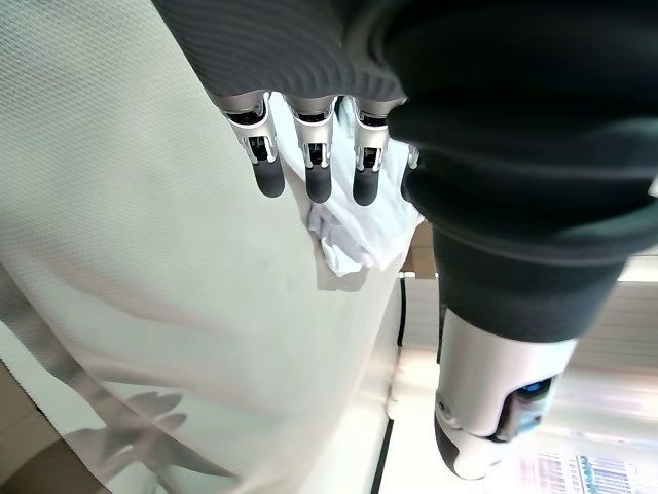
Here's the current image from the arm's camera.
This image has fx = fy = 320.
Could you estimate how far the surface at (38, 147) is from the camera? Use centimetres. 19.6
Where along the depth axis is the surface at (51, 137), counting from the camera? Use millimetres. 197
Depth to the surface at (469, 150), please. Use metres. 0.051
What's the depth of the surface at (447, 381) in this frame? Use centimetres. 7.8
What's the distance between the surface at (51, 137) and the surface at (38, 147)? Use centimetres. 1.0
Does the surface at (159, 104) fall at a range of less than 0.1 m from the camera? Nope
